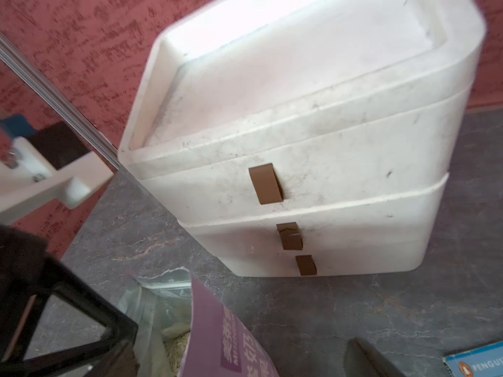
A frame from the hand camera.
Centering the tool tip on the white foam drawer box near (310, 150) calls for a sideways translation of 2.0 in right.
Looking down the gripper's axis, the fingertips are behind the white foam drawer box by 4.5 in.
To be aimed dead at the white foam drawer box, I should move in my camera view up.
